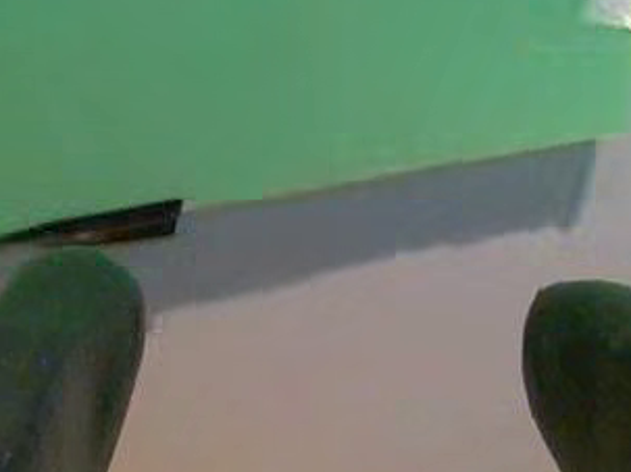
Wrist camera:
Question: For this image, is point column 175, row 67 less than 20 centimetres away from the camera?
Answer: No.

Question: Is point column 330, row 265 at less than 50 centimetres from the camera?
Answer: Yes.

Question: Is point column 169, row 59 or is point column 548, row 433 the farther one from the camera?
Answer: Point column 169, row 59.

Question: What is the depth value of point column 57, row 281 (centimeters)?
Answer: 8.6 centimetres.

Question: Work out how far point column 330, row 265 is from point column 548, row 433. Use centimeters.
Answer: 30.0 centimetres.

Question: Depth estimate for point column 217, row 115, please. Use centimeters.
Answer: 31.7 centimetres.

